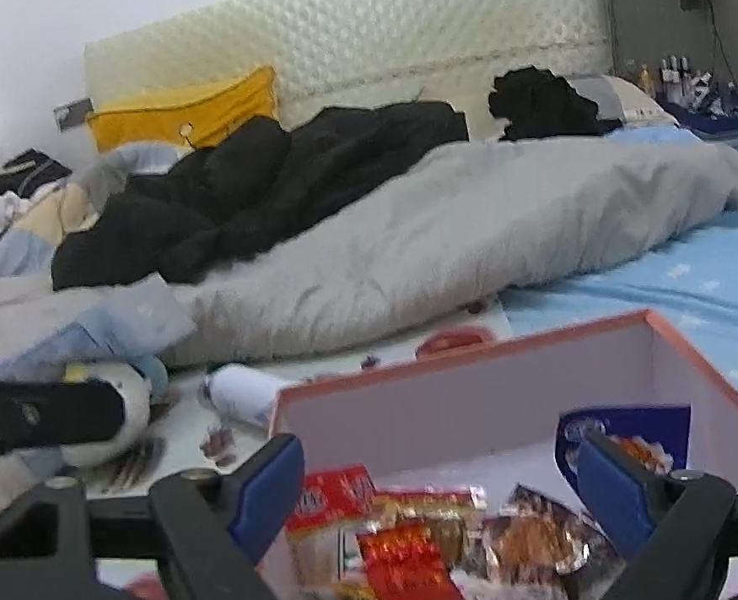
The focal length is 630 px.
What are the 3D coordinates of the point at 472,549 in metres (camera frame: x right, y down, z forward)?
(0.070, 0.177, 0.414)

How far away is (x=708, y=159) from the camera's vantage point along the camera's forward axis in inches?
32.91

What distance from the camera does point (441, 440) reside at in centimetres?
54.8

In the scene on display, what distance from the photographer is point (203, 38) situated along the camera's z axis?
1899 mm

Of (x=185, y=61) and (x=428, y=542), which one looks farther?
(x=185, y=61)

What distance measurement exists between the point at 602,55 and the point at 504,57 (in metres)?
0.350

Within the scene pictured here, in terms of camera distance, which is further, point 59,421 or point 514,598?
point 514,598

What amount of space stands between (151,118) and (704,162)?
1.638m

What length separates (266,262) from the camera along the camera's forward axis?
0.879 metres

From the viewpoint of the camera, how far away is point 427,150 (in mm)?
1045

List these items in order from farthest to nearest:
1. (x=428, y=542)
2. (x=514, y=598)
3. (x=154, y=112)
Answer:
(x=154, y=112) → (x=428, y=542) → (x=514, y=598)

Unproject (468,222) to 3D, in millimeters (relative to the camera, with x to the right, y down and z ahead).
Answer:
(132, -104, 825)

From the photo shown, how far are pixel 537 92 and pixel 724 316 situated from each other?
99.8 cm

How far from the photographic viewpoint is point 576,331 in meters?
0.512

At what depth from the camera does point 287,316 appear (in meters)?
0.770

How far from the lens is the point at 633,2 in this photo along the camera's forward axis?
1.853 m

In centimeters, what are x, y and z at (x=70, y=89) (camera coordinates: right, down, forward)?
(-112.4, -76.7, 204.4)

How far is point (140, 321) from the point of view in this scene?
0.680 metres

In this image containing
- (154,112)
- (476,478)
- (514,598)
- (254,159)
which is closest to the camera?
(514,598)

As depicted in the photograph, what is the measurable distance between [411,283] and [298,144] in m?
0.459

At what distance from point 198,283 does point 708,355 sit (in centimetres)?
67.4

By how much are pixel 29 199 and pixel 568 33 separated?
188.3 centimetres

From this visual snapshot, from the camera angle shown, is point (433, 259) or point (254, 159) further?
point (254, 159)
